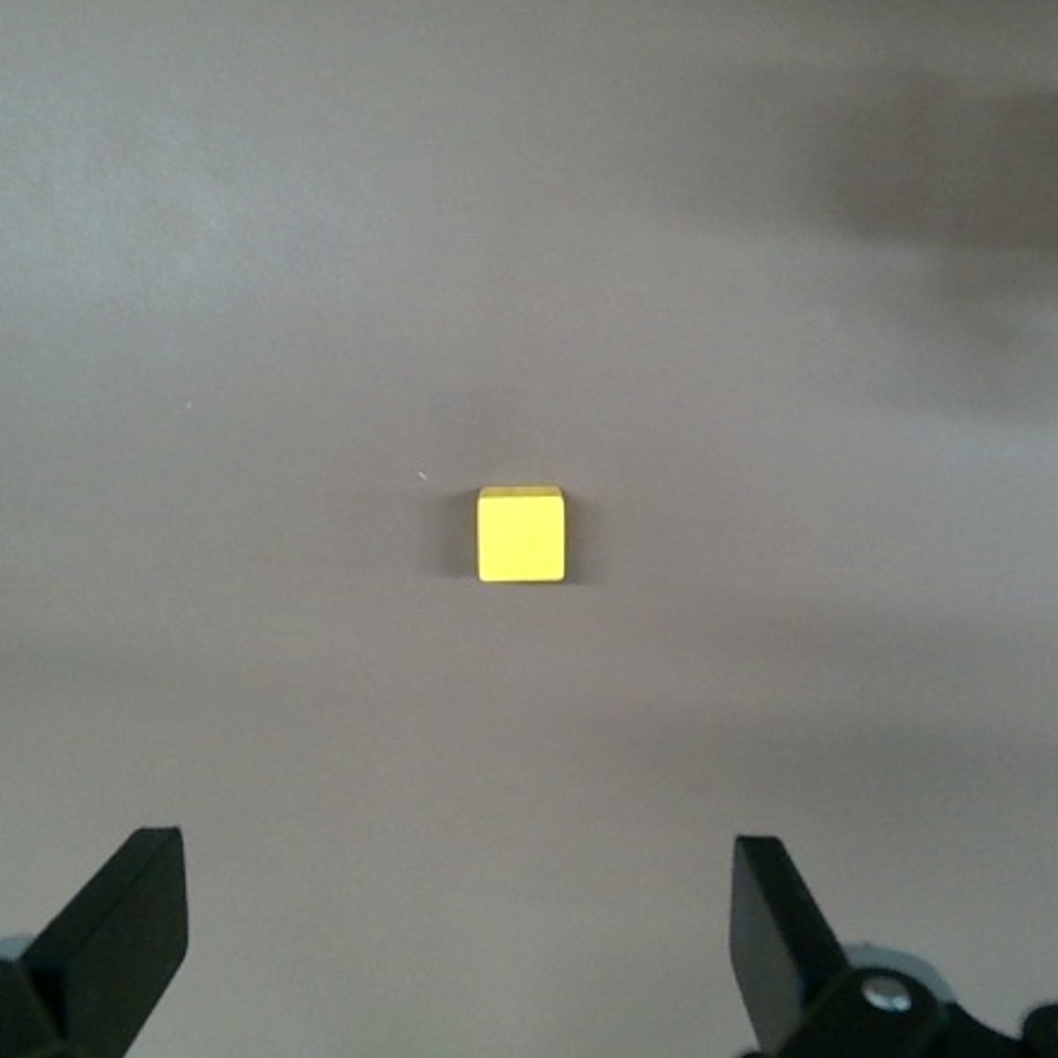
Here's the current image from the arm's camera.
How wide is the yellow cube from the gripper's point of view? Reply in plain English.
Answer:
The yellow cube measures 5.0 cm across.
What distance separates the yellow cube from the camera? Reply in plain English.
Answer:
Seen from the camera, the yellow cube lies at a depth of 53.6 cm.
